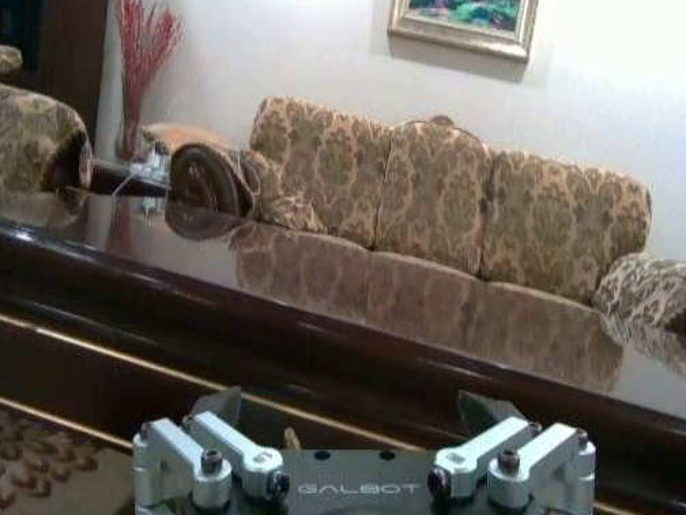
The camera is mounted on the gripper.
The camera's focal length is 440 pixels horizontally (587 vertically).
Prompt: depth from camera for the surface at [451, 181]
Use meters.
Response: Roughly 2.33 meters

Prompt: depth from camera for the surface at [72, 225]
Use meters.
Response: Roughly 0.68 meters

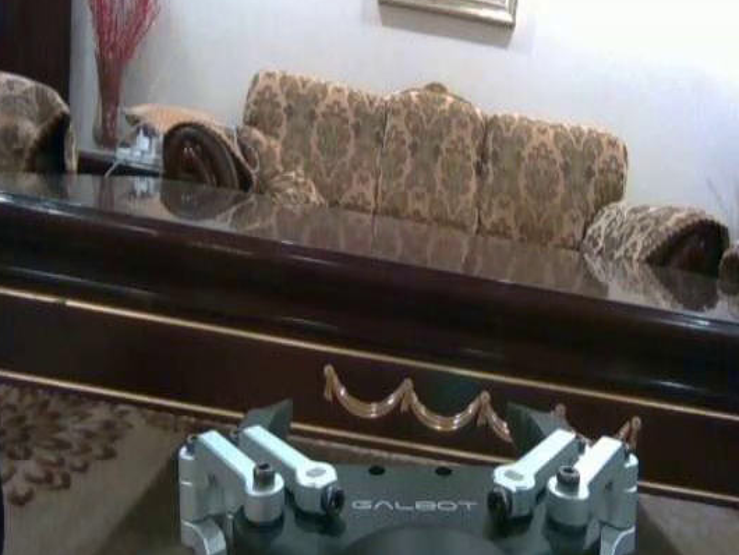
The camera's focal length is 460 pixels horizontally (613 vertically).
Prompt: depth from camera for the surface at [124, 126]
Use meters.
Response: Roughly 2.63 meters

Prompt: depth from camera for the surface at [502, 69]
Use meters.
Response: Roughly 2.67 meters

